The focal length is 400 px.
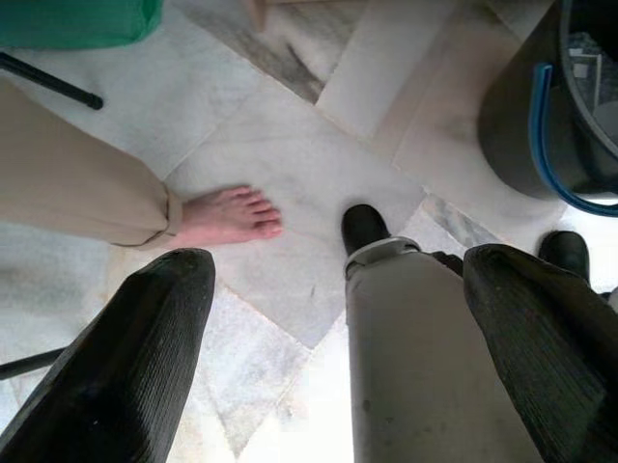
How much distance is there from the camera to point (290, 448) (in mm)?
629

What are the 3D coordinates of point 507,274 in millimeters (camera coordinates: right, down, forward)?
(40, 8, 80)

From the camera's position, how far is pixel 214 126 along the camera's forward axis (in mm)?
649

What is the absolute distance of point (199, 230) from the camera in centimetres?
59.5

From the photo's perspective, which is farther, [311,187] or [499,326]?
[311,187]

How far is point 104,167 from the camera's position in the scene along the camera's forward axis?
14.20 inches

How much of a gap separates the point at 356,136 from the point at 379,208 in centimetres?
12.3

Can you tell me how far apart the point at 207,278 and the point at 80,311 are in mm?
689

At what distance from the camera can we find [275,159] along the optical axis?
2.097 ft

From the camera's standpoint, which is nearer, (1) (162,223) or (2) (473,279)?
(2) (473,279)

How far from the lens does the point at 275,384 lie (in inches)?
24.87

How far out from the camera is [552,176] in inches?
15.27

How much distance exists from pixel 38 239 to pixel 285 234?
0.434m

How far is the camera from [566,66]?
0.328 meters

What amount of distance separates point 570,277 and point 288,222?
0.568 metres

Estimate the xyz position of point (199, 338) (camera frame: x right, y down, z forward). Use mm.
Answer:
(-28, 26, 95)

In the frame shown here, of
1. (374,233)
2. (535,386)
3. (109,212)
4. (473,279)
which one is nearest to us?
(535,386)

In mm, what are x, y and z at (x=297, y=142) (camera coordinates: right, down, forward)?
(-24, -149, 637)

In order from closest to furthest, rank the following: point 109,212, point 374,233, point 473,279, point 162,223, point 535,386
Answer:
point 535,386 → point 473,279 → point 109,212 → point 162,223 → point 374,233

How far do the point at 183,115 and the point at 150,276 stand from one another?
25.23 inches

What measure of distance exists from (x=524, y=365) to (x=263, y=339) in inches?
23.28

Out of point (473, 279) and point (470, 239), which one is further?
point (470, 239)

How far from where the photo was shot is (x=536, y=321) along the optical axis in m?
0.071
